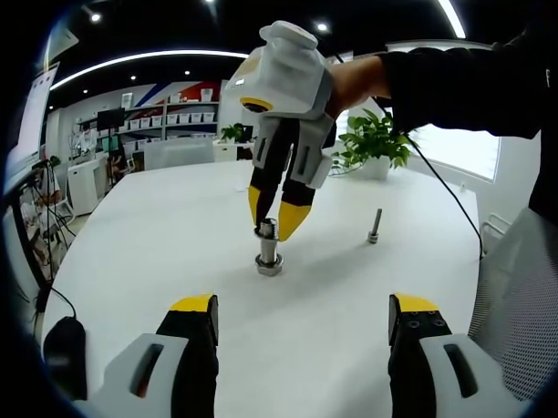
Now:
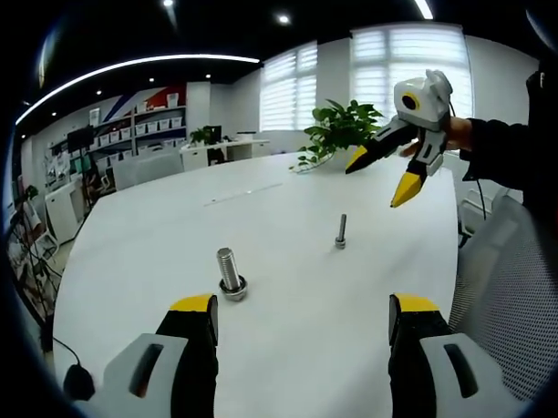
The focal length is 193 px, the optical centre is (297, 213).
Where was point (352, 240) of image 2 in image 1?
[383, 237]
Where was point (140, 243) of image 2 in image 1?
[169, 215]
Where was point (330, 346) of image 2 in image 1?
[363, 328]
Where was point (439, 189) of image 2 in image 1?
[463, 207]
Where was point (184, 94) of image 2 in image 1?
[218, 90]
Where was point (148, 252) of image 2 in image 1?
[176, 224]
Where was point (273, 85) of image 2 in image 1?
hidden
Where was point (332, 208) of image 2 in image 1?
[363, 208]
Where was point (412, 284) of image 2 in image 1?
[438, 282]
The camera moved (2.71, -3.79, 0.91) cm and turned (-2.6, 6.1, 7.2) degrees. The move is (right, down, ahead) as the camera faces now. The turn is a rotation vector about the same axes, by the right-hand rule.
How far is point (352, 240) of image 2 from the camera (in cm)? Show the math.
In image 1: (383, 237)
Lens distortion: too large to triangulate
Estimated depth ≈ 34.6 cm
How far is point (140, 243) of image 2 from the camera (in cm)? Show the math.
In image 1: (169, 215)
Lens distortion: too large to triangulate
Estimated depth ≈ 30.5 cm
